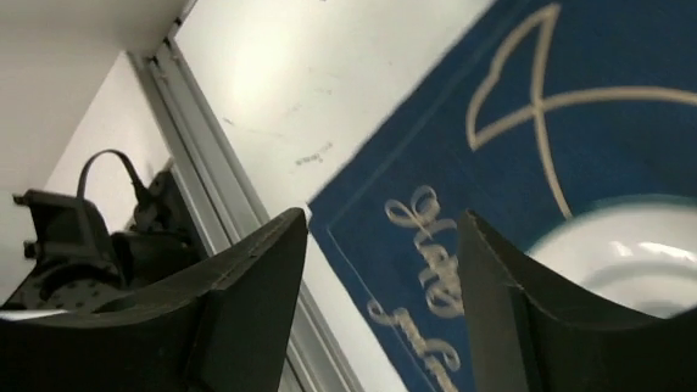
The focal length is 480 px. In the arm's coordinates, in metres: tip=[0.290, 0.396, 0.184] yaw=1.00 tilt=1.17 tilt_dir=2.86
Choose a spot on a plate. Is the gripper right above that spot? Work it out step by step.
Plate: at (655, 261)
Spot straight below the gripper: (540, 240)
Gap right in the picture: about 0.059 m
Gap up in the picture: about -0.012 m
Picture right, in the arm's axes = (cos(yaw), sin(yaw)) = (cos(1.00), sin(1.00)) = (0.540, 0.841)
Picture up, in the arm's axes = (-sin(yaw), cos(yaw)) = (-0.841, 0.540)
Move = gap right * picture right + gap up * picture up = 0.059 * (0.540, 0.841) + (-0.012) * (-0.841, 0.540) = (0.042, 0.043) m
New position = tip + move = (0.290, 0.396) + (0.042, 0.043) = (0.332, 0.439) m
Length of the move = sqrt(0.042^2 + 0.043^2) = 0.060 m
Lined up (within 0.02 m)? 0.060 >= 0.02, so no
